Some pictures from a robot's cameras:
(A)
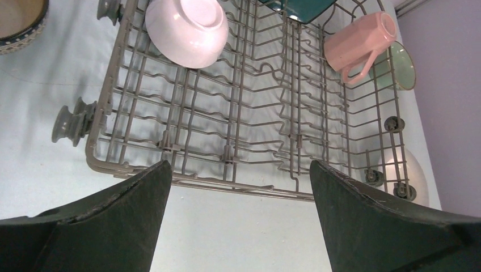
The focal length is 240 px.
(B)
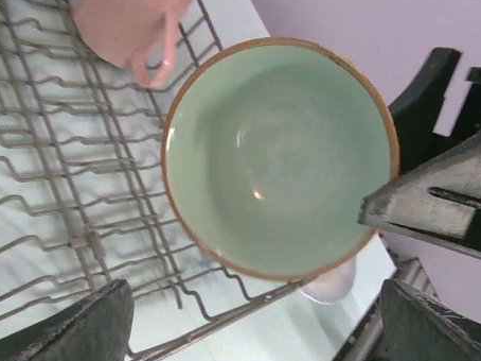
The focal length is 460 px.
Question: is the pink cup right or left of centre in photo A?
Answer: Right.

